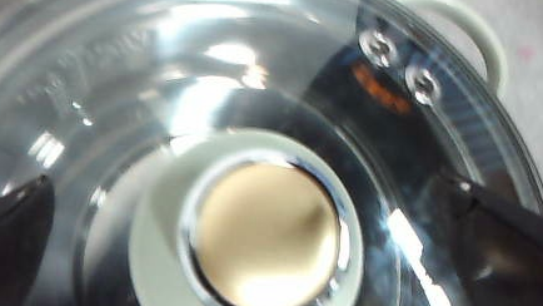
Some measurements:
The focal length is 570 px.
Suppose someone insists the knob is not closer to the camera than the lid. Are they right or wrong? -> Wrong
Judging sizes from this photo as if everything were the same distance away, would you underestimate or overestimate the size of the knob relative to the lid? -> Overestimate
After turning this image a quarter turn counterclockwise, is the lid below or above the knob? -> Below
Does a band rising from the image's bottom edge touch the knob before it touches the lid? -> Yes
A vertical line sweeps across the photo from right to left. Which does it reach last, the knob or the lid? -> The lid
